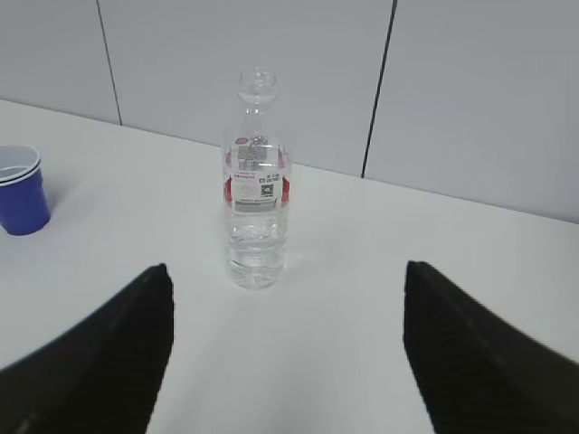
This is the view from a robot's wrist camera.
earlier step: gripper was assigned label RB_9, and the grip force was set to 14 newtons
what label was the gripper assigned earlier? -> RB_9
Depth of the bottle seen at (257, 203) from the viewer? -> 38.7 centimeters
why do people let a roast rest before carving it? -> resting helps the meat hold on to its juices when it's sliced.
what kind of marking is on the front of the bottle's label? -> a square qr-style code
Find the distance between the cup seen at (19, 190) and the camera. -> 48.4 centimeters
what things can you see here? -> there's a clear plastic bottle, a round blue object with a pale top at the left edge, and two dark gripper fingers over a white table.
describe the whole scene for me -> a clear bottle stands upright on a plain white table, with a blue round item off to the left. pale grey panels with dark seams run behind the table. two dark, blurry gripper fingers reach in from the bottom corners.
